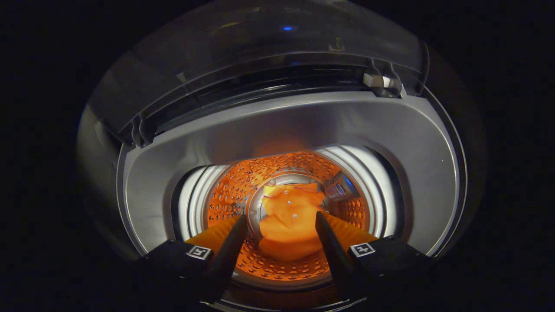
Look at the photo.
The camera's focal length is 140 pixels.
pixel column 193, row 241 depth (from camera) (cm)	7.9
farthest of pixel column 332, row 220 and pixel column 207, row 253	pixel column 332, row 220
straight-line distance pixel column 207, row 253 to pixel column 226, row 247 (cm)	2.1
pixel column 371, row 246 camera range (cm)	6.1
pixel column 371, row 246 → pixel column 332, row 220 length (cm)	6.3
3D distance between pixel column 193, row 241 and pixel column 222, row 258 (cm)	3.4
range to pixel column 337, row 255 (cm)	6.7
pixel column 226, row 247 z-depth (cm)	8.1
